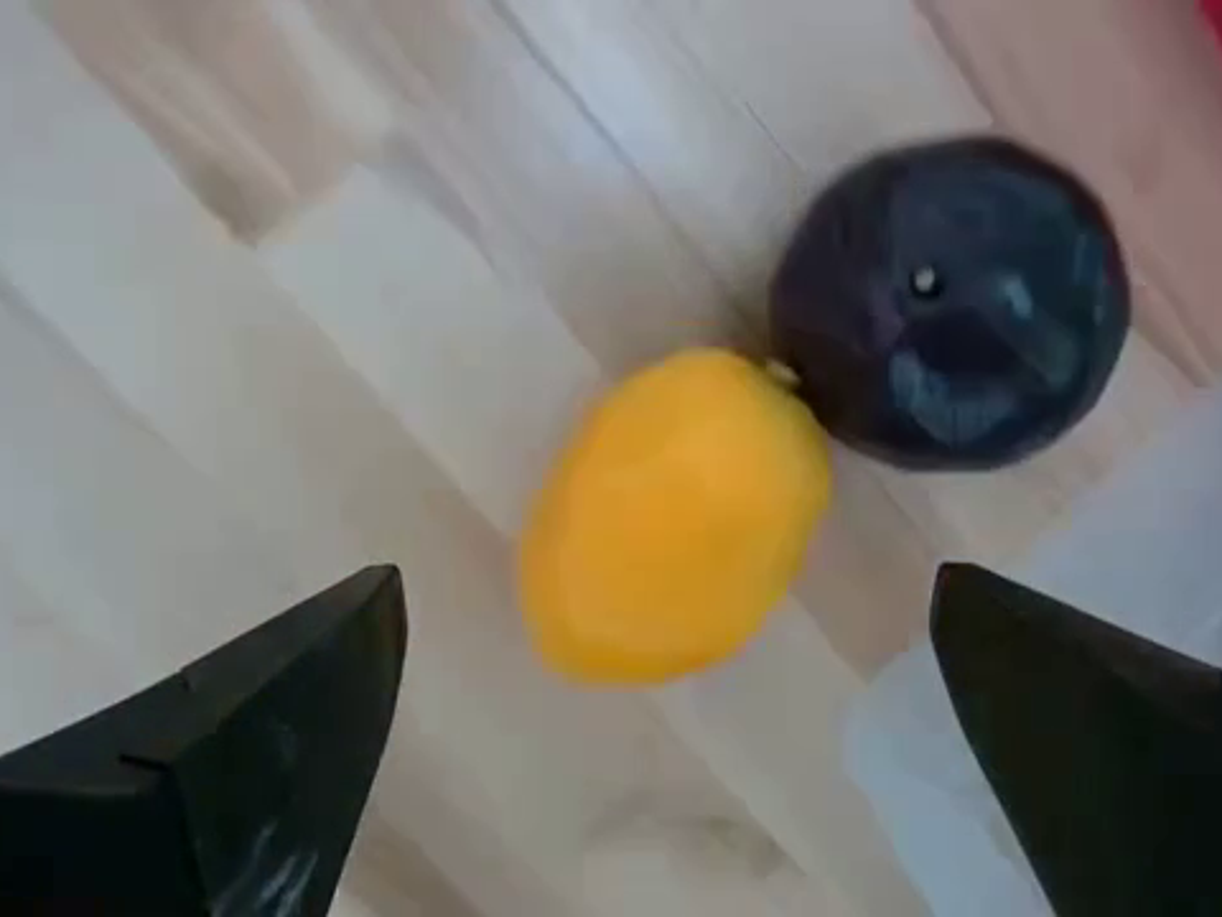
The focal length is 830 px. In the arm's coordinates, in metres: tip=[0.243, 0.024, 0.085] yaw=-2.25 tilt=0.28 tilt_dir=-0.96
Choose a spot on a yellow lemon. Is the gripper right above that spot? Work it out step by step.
Yellow lemon: pixel (688, 487)
Where the gripper would land: (628, 542)
Offset right in the picture ≈ 0.011 m
Offset up in the picture ≈ 0.010 m
Picture right, in the arm's axes = (cos(yaw), sin(yaw)) = (cos(-2.25), sin(-2.25)) = (-0.628, -0.778)
Picture up, in the arm's axes = (-sin(yaw), cos(yaw)) = (0.778, -0.628)
Move = offset right × picture right + offset up × picture up = 0.011 × (-0.628, -0.778) + 0.010 × (0.778, -0.628) = (0.001, -0.015) m
Goal = tip + move = (0.243, 0.024) + (0.001, -0.015) = (0.244, 0.009) m
Distance to move = √(0.001² + (-0.015)²) = 0.015 m
Lined up (within 0.02 m)? 0.015 < 0.02, so yes
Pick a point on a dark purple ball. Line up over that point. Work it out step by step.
Dark purple ball: pixel (948, 294)
Where the gripper would land: (628, 542)
Offset right in the picture ≈ 0.057 m
Offset up in the picture ≈ 0.046 m
Picture right, in the arm's axes = (cos(yaw), sin(yaw)) = (cos(-2.25), sin(-2.25)) = (-0.628, -0.778)
Picture up, in the arm's axes = (-sin(yaw), cos(yaw)) = (0.778, -0.628)
Move = offset right × picture right + offset up × picture up = 0.057 × (-0.628, -0.778) + 0.046 × (0.778, -0.628) = (0.000, -0.073) m
Goal = tip + move = (0.243, 0.024) + (0.000, -0.073) = (0.243, -0.049) m
Distance to move = √(0.000² + (-0.073)²) = 0.073 m
Lined up to begin with (within 0.02 m)? 0.073 ≥ 0.02, so no
